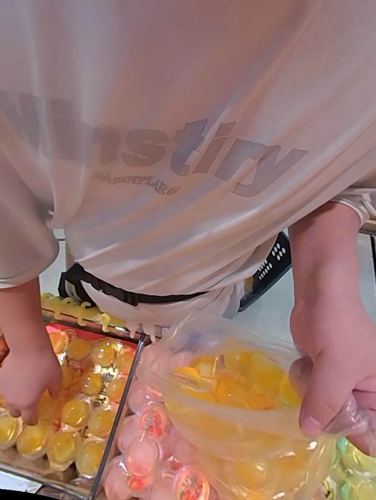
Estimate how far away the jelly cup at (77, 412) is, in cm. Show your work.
Endpoints: (80, 396), (71, 428)
Physical size ≈ 6.1 cm
Size in the image = √((80 - 71)² + (428 - 396)²) = 33 px
Focal length ≈ 260 px
Distance from the camera = focal length · physical size / size in the image = 260 · 6.1 / 33 = 48.1 cm
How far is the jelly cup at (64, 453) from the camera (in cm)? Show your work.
Endpoints: (62, 430), (62, 471)
Physical size ≈ 7.1 cm
Size in the image = 471 - 430 = 41 px
Distance from the camera = focal length · physical size / size in the image = 260 · 7.1 / 41 = 45.0 cm
